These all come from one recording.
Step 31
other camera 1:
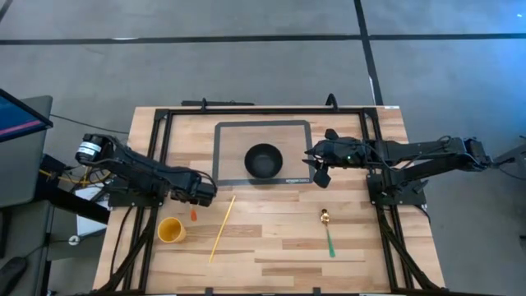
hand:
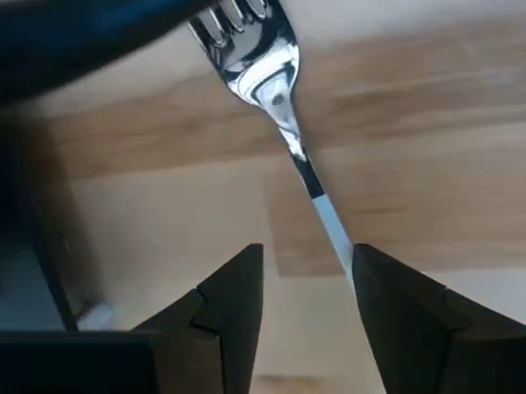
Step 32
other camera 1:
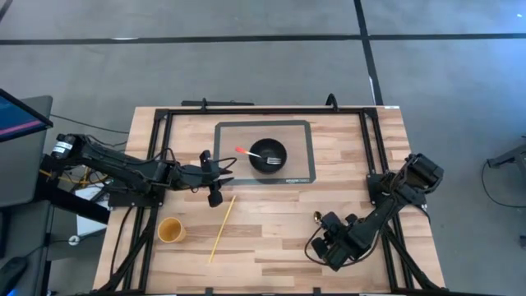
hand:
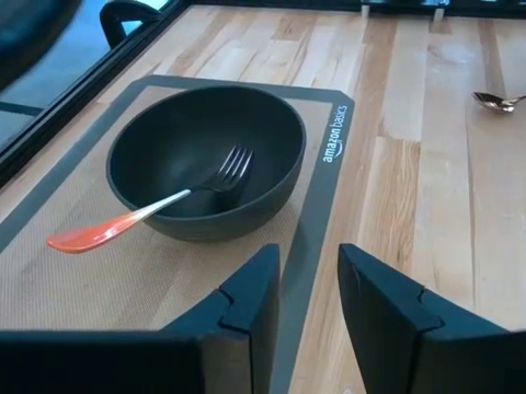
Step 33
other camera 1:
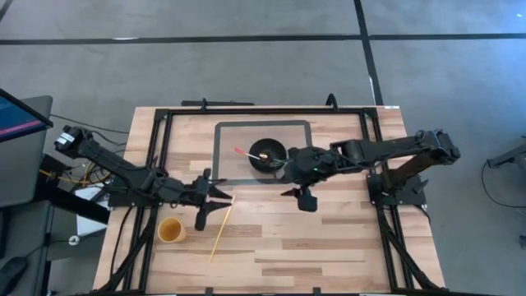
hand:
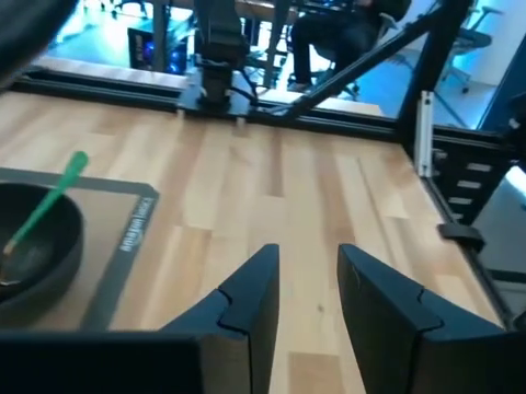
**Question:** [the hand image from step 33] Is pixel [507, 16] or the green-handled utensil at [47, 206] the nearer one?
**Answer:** green-handled utensil at [47, 206]

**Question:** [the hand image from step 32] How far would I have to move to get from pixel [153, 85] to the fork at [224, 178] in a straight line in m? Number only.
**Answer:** 0.234

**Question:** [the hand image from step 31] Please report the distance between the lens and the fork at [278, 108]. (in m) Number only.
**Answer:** 0.101

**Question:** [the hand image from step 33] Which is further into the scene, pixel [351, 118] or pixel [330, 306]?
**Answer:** pixel [351, 118]

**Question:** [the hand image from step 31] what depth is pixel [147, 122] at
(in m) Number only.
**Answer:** 0.113

